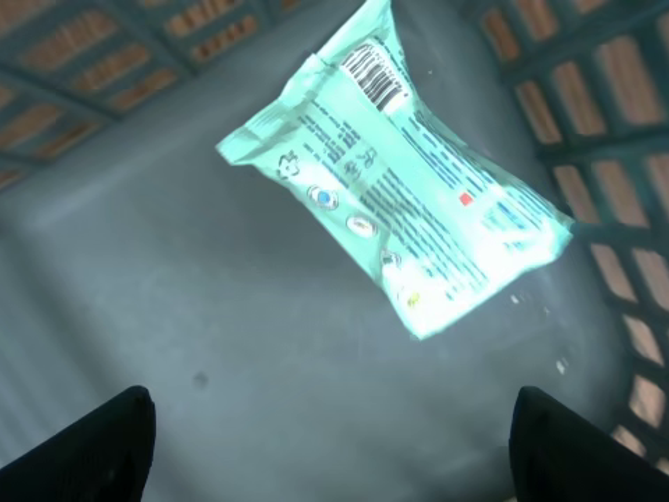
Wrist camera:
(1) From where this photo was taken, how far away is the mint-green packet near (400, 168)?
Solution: 175 millimeters.
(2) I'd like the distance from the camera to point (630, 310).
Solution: 179 millimeters.
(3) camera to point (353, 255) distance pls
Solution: 187 millimeters.
